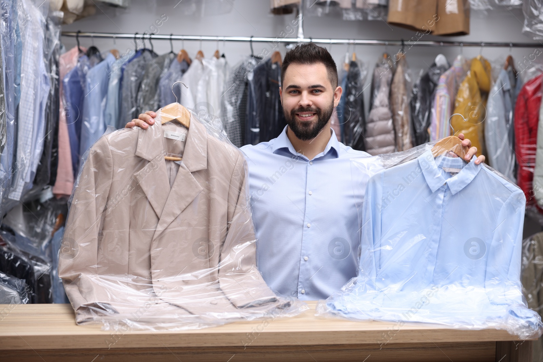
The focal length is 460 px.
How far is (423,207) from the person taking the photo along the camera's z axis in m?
1.55

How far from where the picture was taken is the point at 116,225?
1.43m

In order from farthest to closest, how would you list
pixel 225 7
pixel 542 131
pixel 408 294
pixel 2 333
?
pixel 225 7 → pixel 542 131 → pixel 408 294 → pixel 2 333

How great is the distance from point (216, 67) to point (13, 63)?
1.18 metres

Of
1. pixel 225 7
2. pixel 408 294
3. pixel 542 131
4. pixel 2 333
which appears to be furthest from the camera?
pixel 225 7

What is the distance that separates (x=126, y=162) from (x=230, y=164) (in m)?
0.34

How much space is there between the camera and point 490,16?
3096 millimetres

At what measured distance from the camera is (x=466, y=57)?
3154 mm

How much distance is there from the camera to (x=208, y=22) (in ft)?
10.5

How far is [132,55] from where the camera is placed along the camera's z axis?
2.78 m

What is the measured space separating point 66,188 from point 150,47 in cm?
116

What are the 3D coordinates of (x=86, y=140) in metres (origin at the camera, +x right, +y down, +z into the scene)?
(-1.05, -0.23, 2.62)

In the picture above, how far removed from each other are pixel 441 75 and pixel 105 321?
7.97 feet

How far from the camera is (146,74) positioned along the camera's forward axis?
270 centimetres

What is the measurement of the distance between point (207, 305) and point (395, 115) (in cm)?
189

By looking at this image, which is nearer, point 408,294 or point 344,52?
point 408,294

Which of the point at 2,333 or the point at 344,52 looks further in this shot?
the point at 344,52

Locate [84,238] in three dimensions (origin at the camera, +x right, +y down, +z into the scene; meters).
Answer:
(-0.55, 0.17, 1.37)

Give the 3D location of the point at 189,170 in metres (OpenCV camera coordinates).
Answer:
(-0.27, -0.03, 1.52)

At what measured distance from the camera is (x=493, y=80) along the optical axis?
9.48ft

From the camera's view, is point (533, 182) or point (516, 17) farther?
point (516, 17)

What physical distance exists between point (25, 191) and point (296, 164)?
1442mm

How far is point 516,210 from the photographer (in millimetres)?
1486
